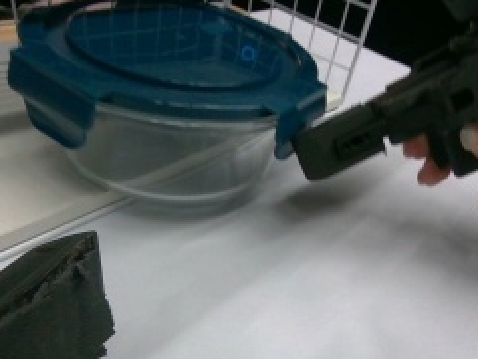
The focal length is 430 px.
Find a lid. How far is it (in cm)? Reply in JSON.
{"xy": [173, 58], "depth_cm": 25.4}
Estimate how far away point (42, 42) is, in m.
0.201
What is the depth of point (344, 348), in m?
0.201
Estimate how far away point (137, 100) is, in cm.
17.9
